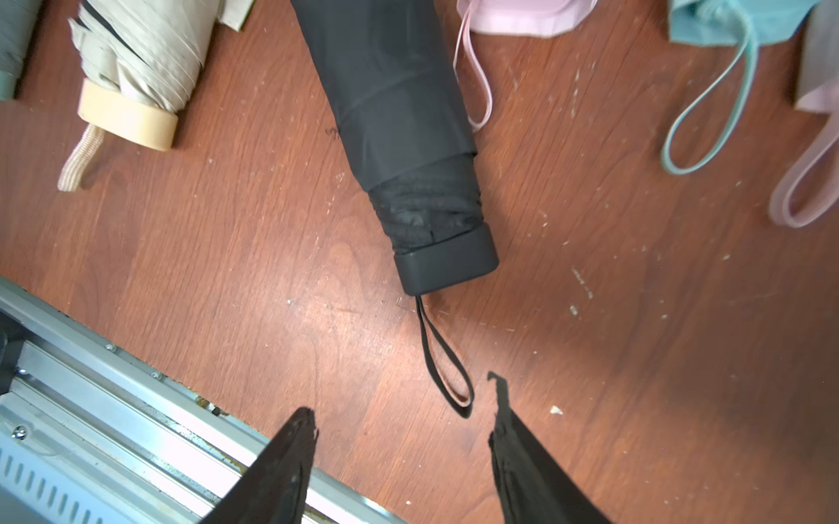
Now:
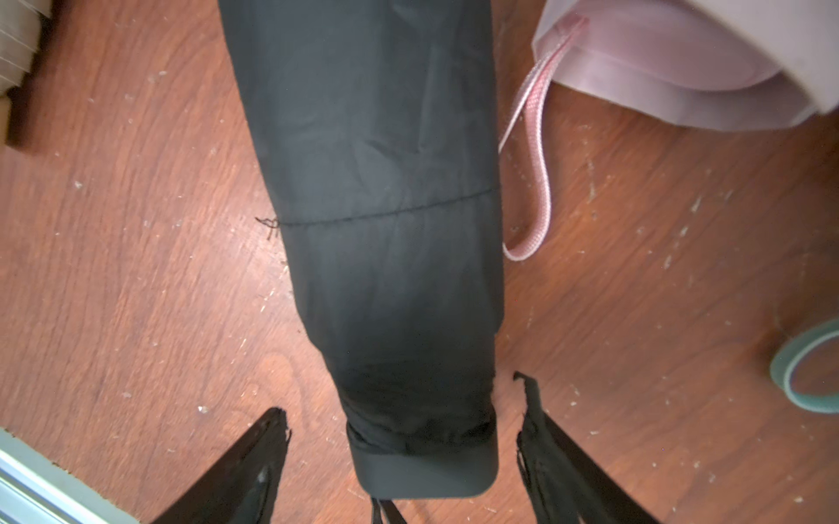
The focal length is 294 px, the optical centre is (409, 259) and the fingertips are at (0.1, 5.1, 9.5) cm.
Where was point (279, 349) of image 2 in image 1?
[341, 238]
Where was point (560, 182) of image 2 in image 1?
[495, 84]
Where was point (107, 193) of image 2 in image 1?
[228, 161]
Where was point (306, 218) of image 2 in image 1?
[357, 107]
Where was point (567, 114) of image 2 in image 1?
[489, 47]
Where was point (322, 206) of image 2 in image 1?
[365, 98]
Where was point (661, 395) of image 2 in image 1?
[600, 202]
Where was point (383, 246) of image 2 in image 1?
[399, 104]
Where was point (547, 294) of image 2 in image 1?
[506, 151]
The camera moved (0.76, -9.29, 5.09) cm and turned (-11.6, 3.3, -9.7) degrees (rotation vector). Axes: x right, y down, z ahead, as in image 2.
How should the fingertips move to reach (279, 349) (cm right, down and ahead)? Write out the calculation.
In image 1: (341, 238)
Lens distortion: small
With the camera's turn undone = (341, 238) rotated by (11.6, -3.3, 9.7) degrees = (330, 162)
Parallax in y = 162 - 349 = -187 px
Pixels from centre = 162 - 259 = -97 px
Depth = (focal length * move down - pixels from centre * move ahead) / parallax = (294 * (-9.29) - (-97) * 5.09) / (-187) = (-2731.26 - (-493.73)) / (-187) = -2237.53 / (-187) = 12.0 cm
Right of the camera: about -5.3 cm
Down from the camera: about 3.4 cm
Offset = (right, down, depth) - fingertips = (-5.3, 3.4, 12.0) - (0.1, 5.1, 9.5) = (-5.4, -1.7, 2.5) cm
Between the fingers? no
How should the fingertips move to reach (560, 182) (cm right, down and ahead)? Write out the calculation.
In image 1: (495, 84)
Lens distortion: small, but non-square pixels can throw off triangulation
Depth: about 9.8 cm
Right of the camera: about 5.0 cm
Down from the camera: about -2.4 cm
Offset = (right, down, depth) - fingertips = (5.0, -2.4, 9.8) - (0.1, 5.1, 9.5) = (4.9, -7.5, 0.3) cm
Between the fingers? no
